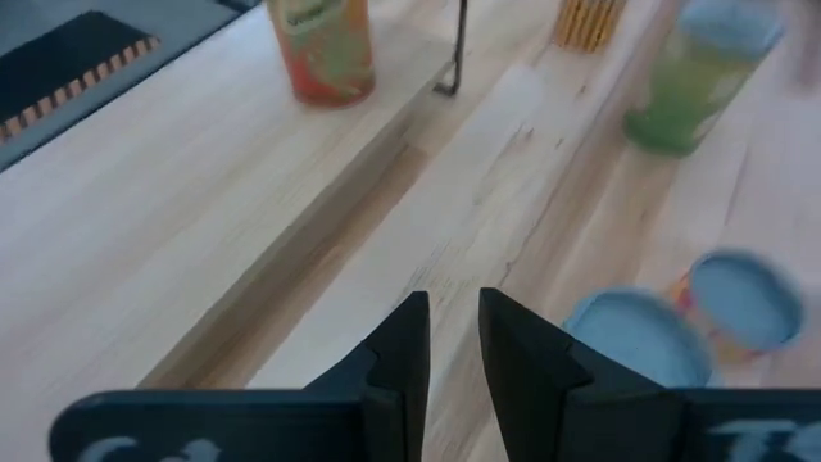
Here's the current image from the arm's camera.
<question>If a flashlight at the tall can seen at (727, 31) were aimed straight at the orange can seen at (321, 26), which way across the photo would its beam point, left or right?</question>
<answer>left</answer>
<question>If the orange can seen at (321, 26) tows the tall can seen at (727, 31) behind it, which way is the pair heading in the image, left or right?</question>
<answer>left</answer>
